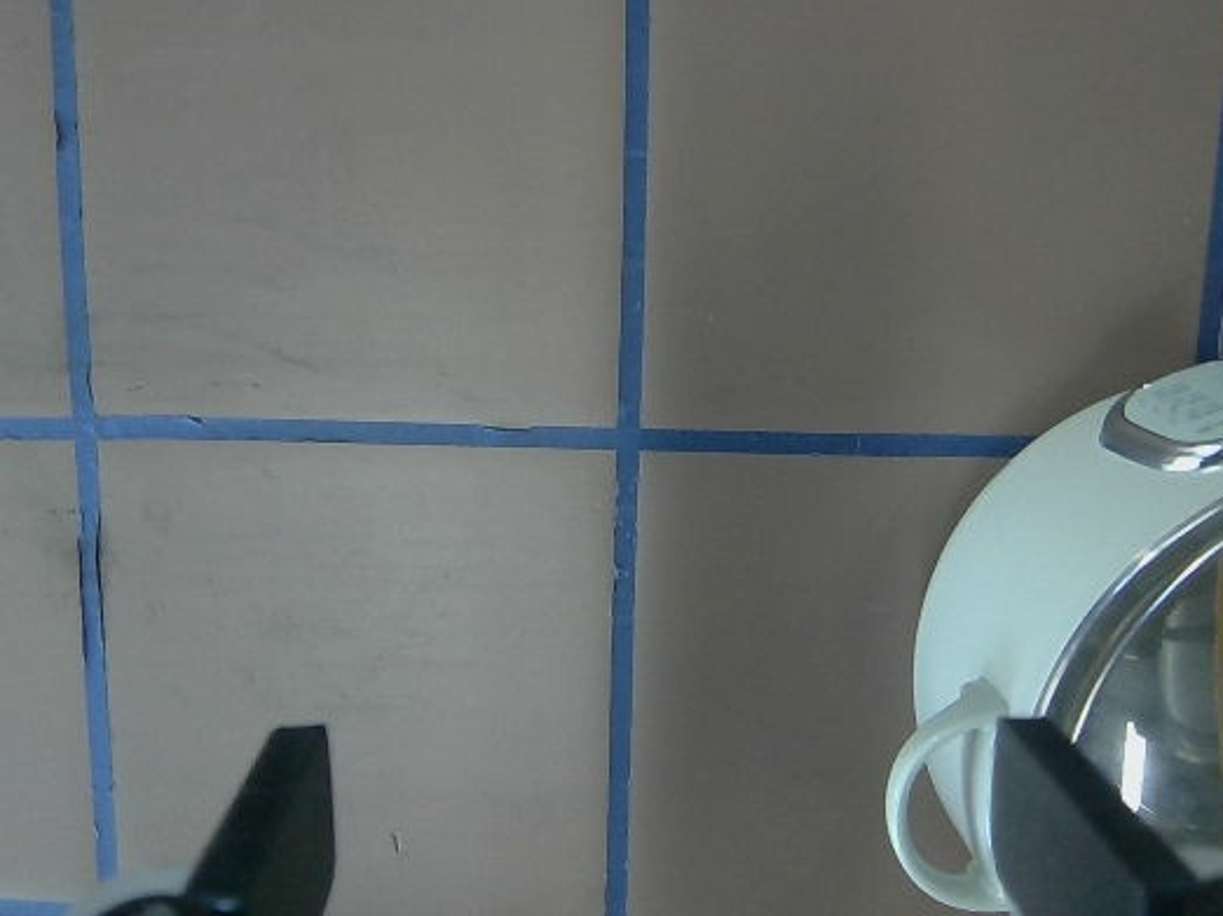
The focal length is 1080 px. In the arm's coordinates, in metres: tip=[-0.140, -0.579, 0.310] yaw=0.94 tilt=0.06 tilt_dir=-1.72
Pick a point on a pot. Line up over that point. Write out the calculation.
Pot: pixel (1029, 544)
Where the gripper would land: (637, 394)
Error right in the picture ≈ 0.134 m
Error up in the picture ≈ -0.037 m
Picture right, in the arm's axes = (cos(yaw), sin(yaw)) = (cos(0.94), sin(0.94)) = (0.590, 0.808)
Picture up, in the arm's axes = (-sin(yaw), cos(yaw)) = (-0.808, 0.590)
Move = error right × picture right + error up × picture up = 0.134 × (0.590, 0.808) + (-0.037) × (-0.808, 0.590) = (0.109, 0.086) m
Target = tip + move = (-0.140, -0.579) + (0.109, 0.086) = (-0.031, -0.493) m
Distance to move = √(0.109² + 0.086²) = 0.139 m
Lined up to begin with (within 0.02 m)? 0.139 ≥ 0.02, so no
